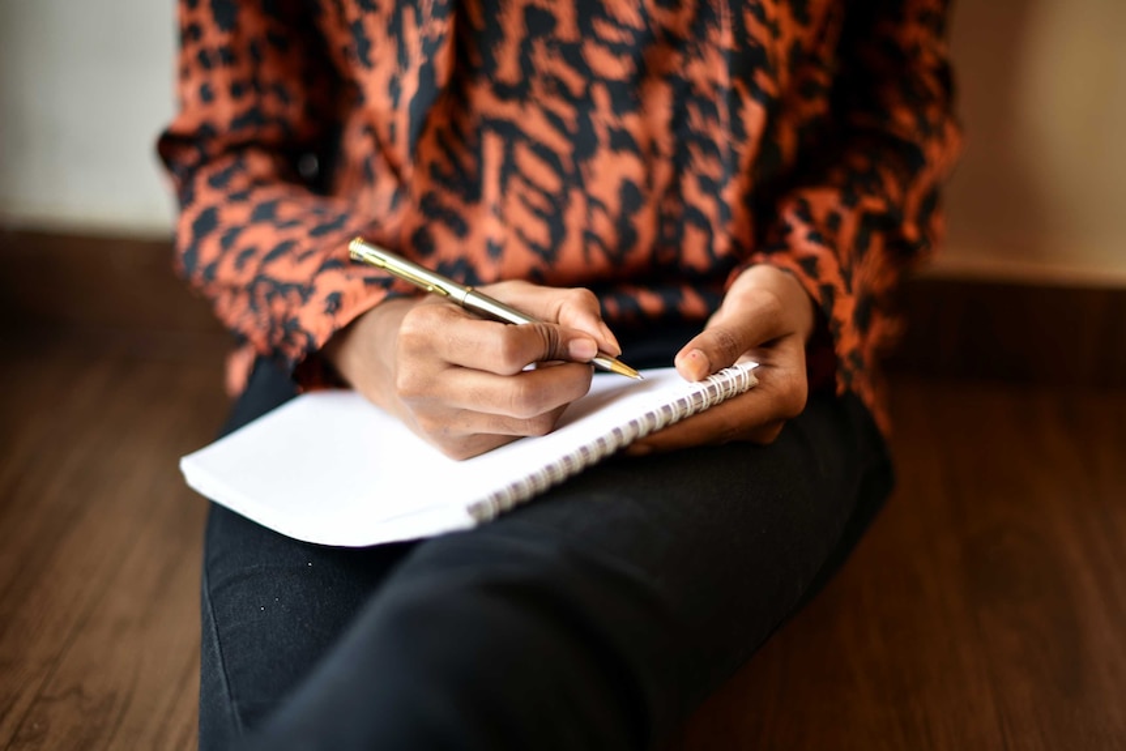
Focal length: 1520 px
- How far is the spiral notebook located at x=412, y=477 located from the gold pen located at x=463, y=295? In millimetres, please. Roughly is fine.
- roughly 75 mm
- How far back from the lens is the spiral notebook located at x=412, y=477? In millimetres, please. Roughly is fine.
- I'd say 601 mm.
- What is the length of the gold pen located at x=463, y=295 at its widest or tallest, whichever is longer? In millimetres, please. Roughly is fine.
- Around 128 mm, longest side.
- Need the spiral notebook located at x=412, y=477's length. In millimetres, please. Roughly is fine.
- Around 223 mm, longest side.
